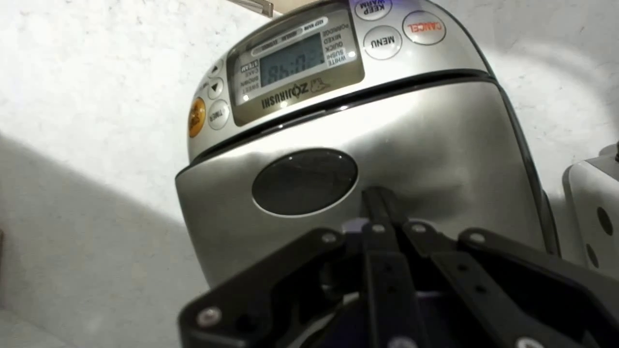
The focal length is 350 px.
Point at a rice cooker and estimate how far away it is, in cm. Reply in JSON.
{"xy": [351, 102], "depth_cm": 19.0}
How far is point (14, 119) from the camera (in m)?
0.497
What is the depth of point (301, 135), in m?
0.192
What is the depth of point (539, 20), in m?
0.314
